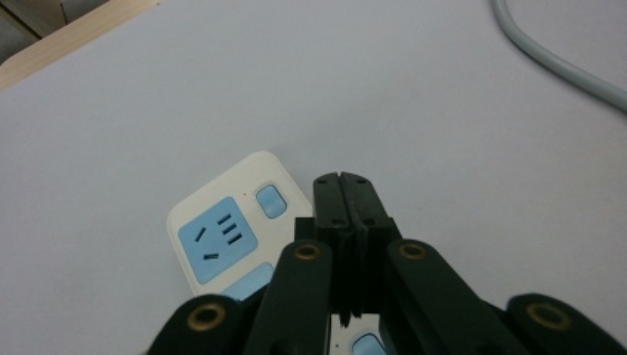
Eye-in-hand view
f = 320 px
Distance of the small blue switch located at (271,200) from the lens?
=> 164 mm.
